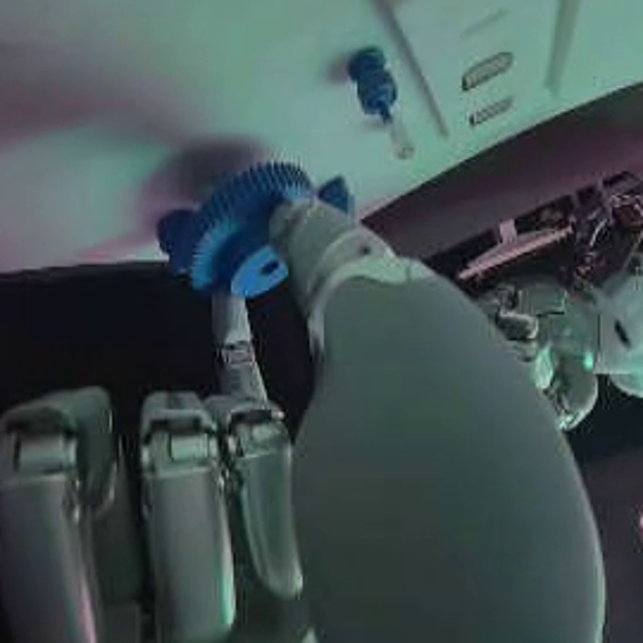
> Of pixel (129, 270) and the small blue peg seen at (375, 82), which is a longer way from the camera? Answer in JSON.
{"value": "pixel (129, 270)"}
